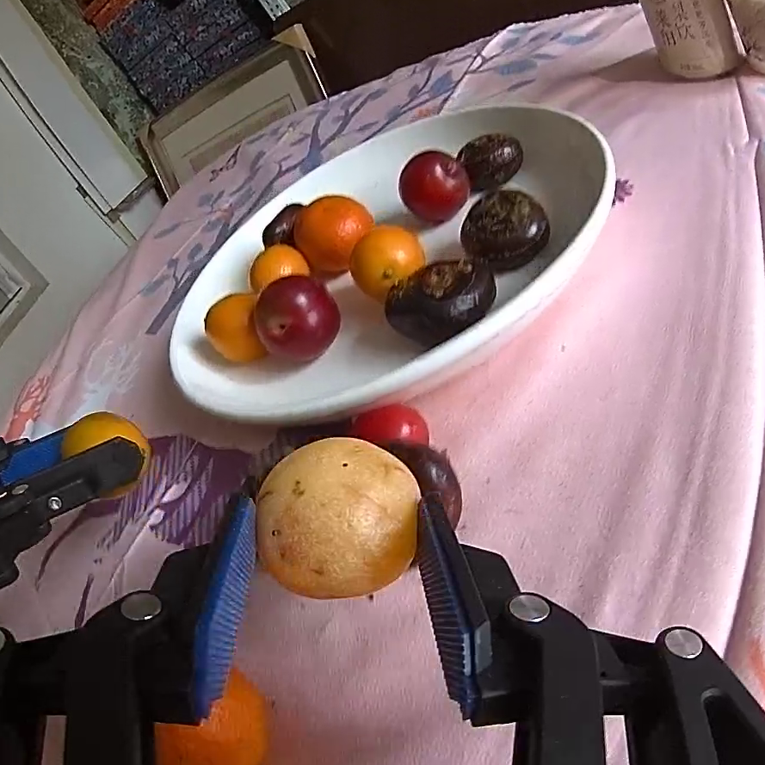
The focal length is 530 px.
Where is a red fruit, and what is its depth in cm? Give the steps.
Pixel: (298, 321)
Opposite edges: (254, 318), (340, 318)
Size in pixels = 340 - 254 = 86 px
Physical size ≈ 4.0 cm
Distance from the camera = focal length * physical size / size in pixels = 530 * 4.0 / 86 = 24.7 cm
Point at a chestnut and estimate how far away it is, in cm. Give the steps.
Pixel: (441, 298)
Opposite edges: (394, 328), (490, 269)
Size in pixels = sqrt((490 - 394)^2 + (328 - 269)^2) = 113 px
Physical size ≈ 4.6 cm
Distance from the camera = focal length * physical size / size in pixels = 530 * 4.6 / 113 = 21.6 cm
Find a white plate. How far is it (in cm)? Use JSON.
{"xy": [369, 341], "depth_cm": 24.5}
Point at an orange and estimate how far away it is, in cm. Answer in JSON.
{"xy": [221, 752], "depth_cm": 12.2}
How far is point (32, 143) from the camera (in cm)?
123.8
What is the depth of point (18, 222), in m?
1.232
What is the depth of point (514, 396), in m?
0.190
